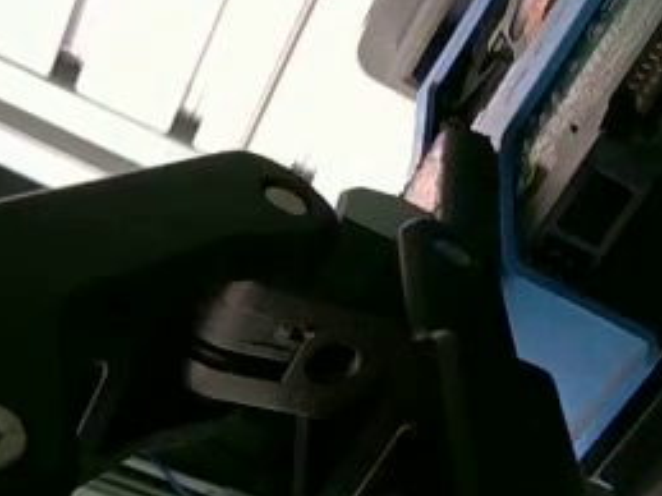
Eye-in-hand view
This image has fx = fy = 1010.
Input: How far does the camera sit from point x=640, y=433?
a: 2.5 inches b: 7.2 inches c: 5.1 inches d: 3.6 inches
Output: c
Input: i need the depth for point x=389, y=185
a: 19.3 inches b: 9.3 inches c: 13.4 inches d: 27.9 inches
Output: c
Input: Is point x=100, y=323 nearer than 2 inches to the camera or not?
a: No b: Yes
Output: a
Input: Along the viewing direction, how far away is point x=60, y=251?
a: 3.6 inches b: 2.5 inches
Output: a
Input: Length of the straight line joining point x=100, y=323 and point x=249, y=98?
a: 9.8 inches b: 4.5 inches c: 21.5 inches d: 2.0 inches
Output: a
